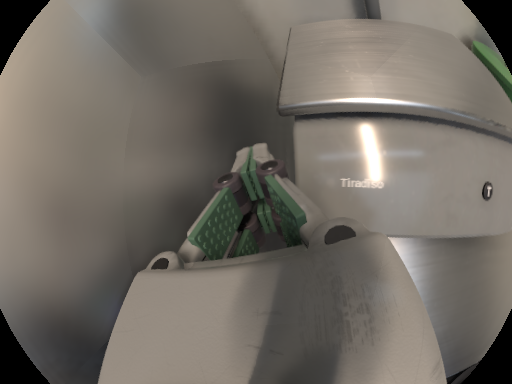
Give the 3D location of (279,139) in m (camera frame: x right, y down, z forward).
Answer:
(0.039, -0.088, 0.272)

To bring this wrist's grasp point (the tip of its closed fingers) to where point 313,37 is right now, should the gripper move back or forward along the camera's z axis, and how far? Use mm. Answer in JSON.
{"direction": "forward", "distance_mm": 19}

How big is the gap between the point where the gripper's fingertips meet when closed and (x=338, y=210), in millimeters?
70

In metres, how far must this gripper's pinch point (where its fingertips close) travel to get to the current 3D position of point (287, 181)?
0.05

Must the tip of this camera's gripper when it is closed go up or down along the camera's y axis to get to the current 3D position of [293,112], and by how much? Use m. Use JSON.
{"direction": "up", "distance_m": 0.058}

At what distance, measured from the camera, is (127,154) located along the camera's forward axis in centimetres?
6.2

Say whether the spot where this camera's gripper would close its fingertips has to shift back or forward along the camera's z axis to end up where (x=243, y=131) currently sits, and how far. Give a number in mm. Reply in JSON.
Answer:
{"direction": "forward", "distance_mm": 34}

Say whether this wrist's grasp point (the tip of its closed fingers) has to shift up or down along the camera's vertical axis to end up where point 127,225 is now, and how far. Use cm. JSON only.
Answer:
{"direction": "down", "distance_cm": 2.2}

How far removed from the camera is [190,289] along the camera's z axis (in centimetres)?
3.5

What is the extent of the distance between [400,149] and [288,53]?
0.16 m

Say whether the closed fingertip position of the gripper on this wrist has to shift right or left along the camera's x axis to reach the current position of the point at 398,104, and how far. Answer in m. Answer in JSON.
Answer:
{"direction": "right", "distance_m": 0.101}

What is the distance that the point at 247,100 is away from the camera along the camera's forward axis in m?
0.18

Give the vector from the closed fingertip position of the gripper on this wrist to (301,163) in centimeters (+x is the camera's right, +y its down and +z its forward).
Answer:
(3.5, -1.7, 1.1)

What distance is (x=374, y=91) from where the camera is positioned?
9.1cm

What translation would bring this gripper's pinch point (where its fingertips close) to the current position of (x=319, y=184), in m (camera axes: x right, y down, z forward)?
(0.049, 0.001, 0.007)

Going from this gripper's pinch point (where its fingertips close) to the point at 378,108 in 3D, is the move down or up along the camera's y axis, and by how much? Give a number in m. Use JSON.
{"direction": "up", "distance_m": 0.056}

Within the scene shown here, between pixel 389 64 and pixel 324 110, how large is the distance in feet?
0.30

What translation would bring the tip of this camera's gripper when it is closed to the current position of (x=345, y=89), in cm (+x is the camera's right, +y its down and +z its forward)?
(6.6, -7.3, -2.6)

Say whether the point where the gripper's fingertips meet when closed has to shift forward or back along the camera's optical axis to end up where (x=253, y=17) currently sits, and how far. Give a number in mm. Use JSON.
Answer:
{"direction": "forward", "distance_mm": 75}

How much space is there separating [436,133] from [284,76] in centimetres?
15.0
